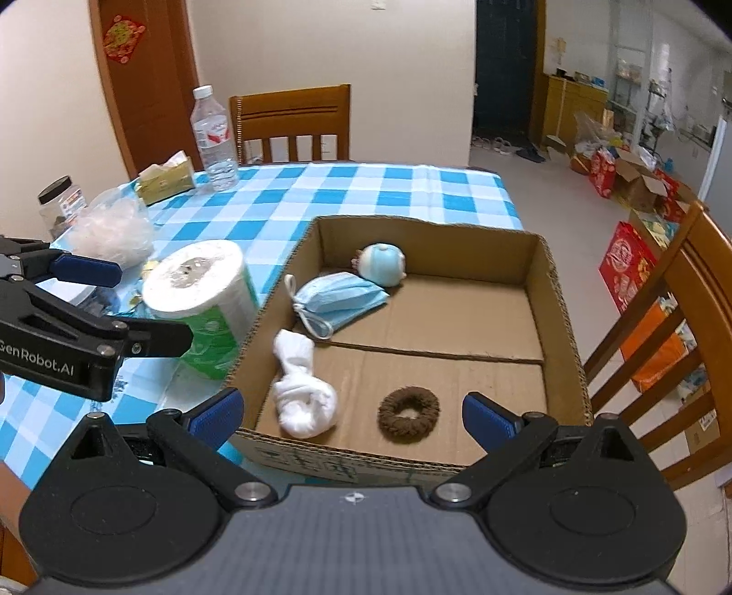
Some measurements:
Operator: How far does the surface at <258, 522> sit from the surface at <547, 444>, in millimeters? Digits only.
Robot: 77
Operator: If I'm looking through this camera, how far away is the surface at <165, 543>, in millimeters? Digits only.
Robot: 41
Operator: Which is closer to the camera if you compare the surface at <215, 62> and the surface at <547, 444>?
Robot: surface at <547, 444>
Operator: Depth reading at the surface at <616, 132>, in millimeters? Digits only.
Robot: 2370
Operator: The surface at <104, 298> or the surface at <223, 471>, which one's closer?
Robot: surface at <223, 471>
